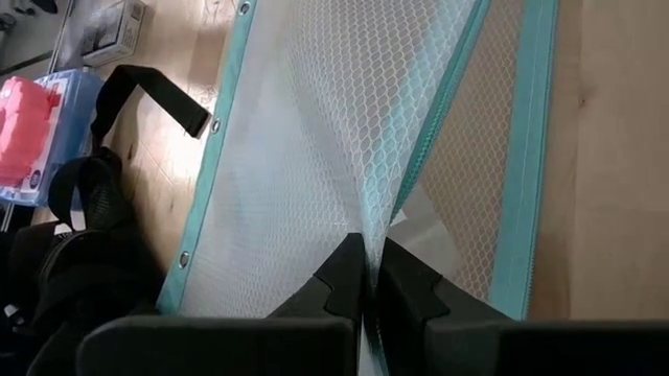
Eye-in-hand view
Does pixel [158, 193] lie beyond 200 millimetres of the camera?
yes
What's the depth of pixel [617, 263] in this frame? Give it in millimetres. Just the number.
141
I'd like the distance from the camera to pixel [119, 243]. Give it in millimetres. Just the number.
257
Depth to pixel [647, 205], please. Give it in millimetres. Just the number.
139
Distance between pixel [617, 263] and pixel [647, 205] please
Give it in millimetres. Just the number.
27
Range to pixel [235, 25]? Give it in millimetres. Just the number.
287
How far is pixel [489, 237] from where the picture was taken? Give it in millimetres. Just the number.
167
